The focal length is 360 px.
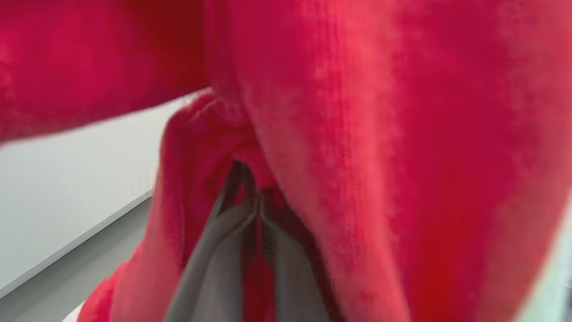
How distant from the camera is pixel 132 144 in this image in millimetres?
677

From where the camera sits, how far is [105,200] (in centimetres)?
65.4

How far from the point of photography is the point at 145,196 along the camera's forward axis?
73.7cm

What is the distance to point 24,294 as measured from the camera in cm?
56.3

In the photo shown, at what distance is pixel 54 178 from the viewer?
1.824 ft

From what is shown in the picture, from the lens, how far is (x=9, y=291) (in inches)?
21.12

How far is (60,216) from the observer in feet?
1.907

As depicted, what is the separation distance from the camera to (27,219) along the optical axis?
0.533 m

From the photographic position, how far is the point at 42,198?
0.548 meters

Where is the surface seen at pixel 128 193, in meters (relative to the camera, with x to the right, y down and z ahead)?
(-0.319, 0.065, 0.700)
